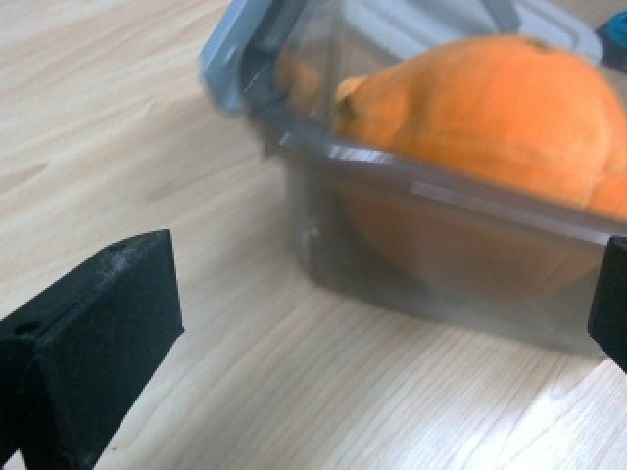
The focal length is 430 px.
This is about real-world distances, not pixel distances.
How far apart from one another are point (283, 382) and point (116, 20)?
287 millimetres

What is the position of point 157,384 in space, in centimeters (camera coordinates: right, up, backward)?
(-7.2, -7.0, -20.2)

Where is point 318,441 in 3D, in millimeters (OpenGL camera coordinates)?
(3, -95, -195)

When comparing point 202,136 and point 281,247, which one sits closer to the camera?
point 281,247

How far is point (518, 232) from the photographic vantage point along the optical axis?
0.390ft

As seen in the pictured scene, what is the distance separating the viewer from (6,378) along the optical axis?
57 mm

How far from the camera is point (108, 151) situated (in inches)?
10.40

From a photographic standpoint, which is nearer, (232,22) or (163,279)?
(163,279)

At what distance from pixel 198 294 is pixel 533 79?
18.0 cm

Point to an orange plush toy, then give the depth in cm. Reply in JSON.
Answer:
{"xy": [506, 126], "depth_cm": 13.0}

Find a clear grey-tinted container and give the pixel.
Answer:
(439, 265)

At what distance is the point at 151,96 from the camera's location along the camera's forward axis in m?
0.288

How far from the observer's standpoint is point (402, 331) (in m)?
0.223

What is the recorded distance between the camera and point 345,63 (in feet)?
1.054

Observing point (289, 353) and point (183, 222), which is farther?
point (183, 222)

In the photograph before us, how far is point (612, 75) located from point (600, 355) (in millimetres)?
259

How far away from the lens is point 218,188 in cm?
25.8

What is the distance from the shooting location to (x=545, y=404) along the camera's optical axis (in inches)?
8.27
